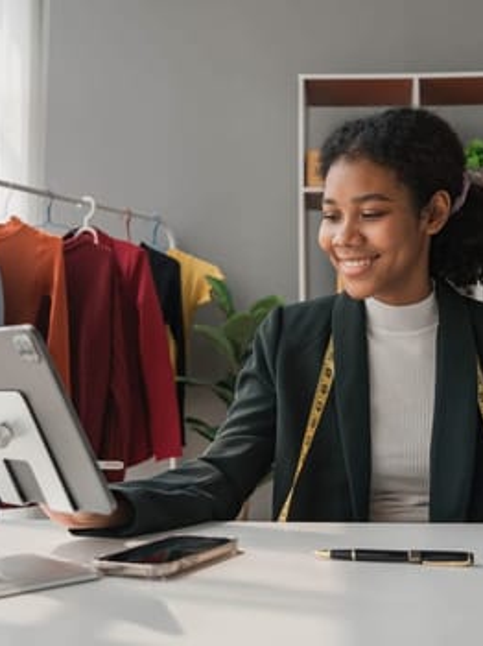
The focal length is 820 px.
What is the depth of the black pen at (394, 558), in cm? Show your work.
Opposite edges: (317, 554), (474, 558)
Actual size across the view ≈ 16.8 cm
Size in pixels = √((474 − 317)² + (558 − 554)²) = 157 px
Depth = focal length × actual size ÷ size in pixels = 820 × 16.8 ÷ 157 = 87.7 cm
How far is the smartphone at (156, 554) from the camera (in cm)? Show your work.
Opposite edges: (102, 573), (235, 539)
Actual size across the view ≈ 14.4 cm
Size in pixels = √((235 − 102)² + (573 − 539)²) = 137 px
Depth = focal length × actual size ÷ size in pixels = 820 × 14.4 ÷ 137 = 86.2 cm
